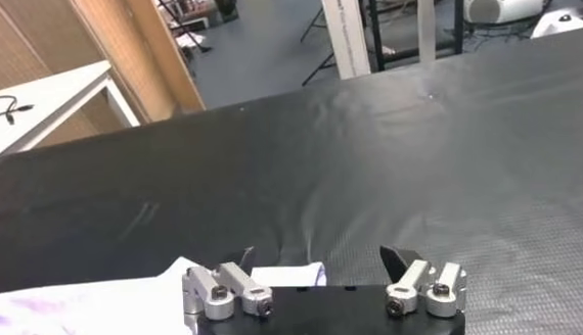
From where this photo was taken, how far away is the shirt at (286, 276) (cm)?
28.2 centimeters from the camera.
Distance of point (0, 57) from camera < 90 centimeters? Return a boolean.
False
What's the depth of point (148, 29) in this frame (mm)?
I'd say 2182 millimeters.
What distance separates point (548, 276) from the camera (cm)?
About 22.1 centimeters.
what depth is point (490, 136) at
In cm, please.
Its depth is about 34.2 centimeters.
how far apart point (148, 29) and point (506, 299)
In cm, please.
Best guess: 243.2 centimeters.
